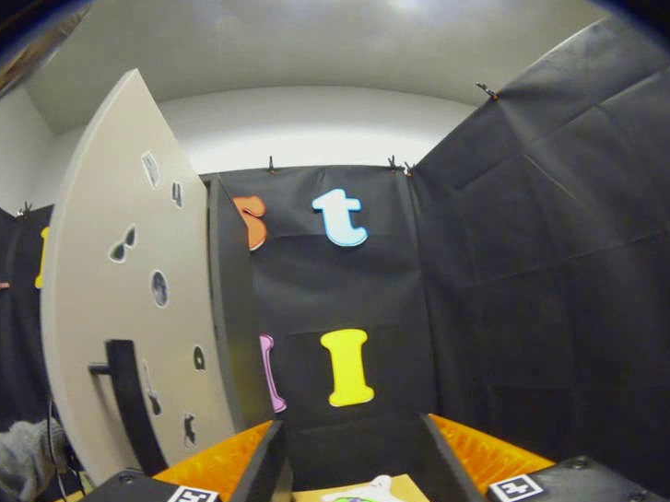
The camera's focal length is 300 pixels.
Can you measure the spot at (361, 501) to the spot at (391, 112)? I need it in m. 2.11
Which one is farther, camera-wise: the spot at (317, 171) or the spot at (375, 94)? spot at (375, 94)
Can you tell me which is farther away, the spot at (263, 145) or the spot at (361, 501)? spot at (263, 145)
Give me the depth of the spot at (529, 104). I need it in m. 0.62
